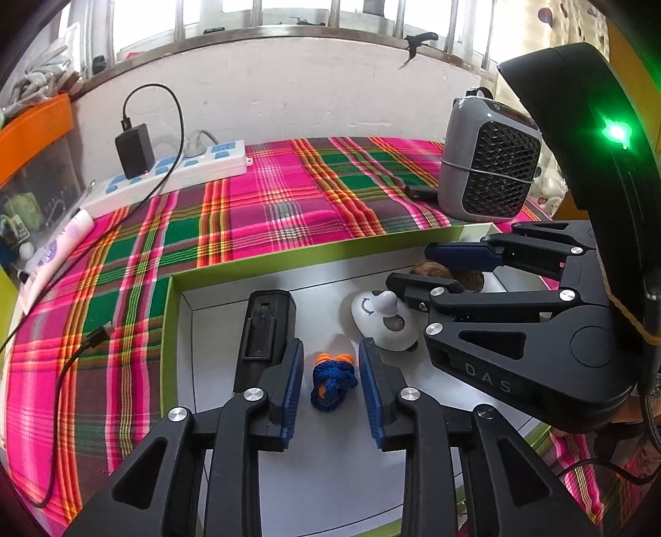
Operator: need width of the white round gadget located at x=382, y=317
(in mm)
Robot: 34
